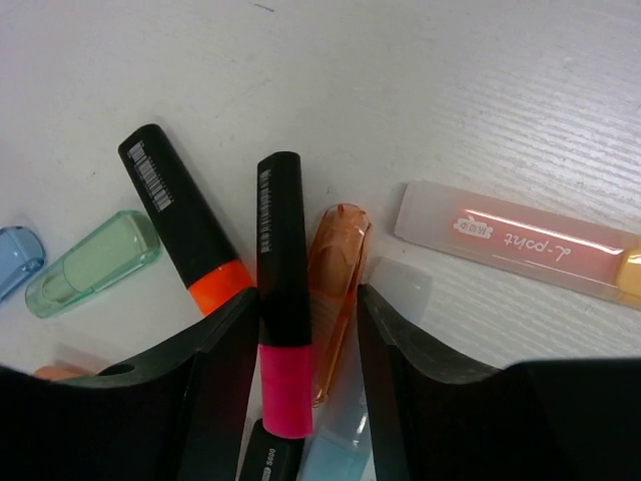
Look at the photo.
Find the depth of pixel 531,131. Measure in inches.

5.6 in

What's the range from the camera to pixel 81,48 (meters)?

0.190 m

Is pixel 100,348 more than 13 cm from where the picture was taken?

yes

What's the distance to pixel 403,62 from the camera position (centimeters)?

15.2 cm

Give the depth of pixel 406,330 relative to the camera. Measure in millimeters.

98 mm

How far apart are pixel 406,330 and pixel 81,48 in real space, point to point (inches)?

8.0 in

